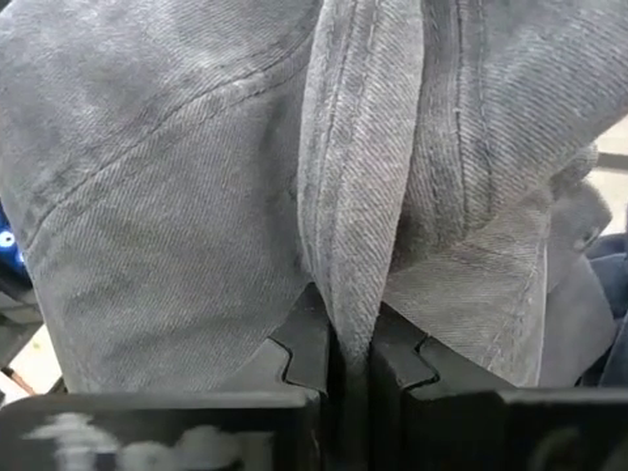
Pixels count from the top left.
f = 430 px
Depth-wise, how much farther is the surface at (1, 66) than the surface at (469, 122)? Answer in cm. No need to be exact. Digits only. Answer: 3
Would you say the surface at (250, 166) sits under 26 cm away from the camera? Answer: yes
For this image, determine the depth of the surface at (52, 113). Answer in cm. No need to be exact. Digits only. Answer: 11
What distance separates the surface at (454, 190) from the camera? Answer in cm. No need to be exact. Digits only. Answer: 9
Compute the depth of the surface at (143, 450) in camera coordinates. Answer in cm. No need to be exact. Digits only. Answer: 3
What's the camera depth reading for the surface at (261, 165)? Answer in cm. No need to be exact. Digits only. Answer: 11
